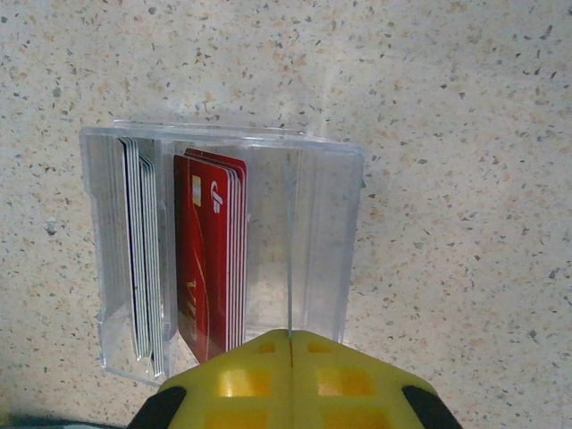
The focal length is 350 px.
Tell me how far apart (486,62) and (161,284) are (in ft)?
0.519

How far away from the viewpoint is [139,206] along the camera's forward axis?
12.3 cm

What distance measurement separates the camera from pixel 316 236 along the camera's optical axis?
0.169 metres

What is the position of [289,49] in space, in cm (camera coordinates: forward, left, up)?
(15.1, -0.1, 7.3)

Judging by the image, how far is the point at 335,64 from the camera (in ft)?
0.494

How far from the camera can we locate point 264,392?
0.233 feet

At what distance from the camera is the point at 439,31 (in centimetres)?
14.2

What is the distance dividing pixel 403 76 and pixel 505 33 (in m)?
0.042

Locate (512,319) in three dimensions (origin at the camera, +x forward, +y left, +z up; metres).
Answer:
(0.168, -0.109, -0.049)

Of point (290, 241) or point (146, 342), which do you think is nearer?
point (146, 342)

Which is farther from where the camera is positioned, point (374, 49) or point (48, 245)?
point (48, 245)

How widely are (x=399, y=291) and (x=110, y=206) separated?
0.503 ft

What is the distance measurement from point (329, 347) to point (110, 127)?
0.492 ft

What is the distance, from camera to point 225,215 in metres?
0.112

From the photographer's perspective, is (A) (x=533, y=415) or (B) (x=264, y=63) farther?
(A) (x=533, y=415)

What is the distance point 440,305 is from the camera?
17.1 centimetres

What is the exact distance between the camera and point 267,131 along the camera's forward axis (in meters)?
0.161
